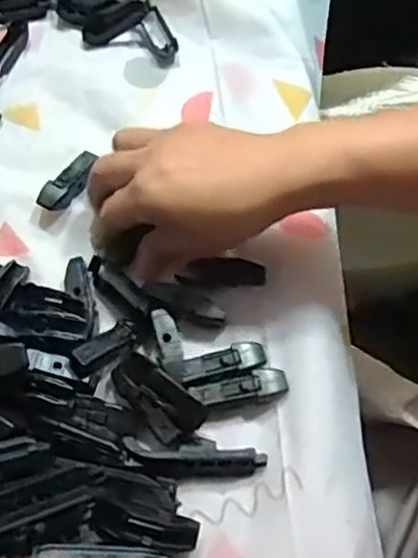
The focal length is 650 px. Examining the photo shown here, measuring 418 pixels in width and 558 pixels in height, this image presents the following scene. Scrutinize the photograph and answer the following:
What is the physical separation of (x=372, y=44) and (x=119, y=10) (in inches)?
27.54

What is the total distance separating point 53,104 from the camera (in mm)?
461

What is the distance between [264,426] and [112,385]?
88mm

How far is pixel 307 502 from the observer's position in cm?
33.8

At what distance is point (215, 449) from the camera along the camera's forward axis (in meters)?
0.353

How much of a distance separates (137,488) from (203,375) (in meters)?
0.069

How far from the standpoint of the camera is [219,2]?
1.563 ft

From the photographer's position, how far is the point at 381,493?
17.36 inches

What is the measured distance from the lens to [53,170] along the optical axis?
0.434m

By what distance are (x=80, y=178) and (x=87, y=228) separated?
1.38 inches

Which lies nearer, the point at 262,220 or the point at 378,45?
the point at 262,220

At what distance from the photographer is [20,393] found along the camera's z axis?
0.346 meters

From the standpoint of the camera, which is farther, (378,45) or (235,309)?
(378,45)

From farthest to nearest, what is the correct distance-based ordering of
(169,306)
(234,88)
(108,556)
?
(234,88)
(169,306)
(108,556)

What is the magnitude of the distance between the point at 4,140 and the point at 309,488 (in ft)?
0.994

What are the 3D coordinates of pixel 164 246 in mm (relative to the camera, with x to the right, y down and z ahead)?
(-26, -19, 377)

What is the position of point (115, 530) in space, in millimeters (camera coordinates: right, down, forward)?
(-47, 126, 329)

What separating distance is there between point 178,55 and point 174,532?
0.323 metres

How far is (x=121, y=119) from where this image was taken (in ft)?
1.459

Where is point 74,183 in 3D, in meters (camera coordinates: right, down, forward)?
(-0.088, -0.062, 0.417)

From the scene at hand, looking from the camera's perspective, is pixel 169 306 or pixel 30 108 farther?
pixel 30 108

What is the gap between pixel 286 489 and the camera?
0.343 meters

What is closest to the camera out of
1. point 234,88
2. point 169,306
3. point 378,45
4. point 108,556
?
point 108,556
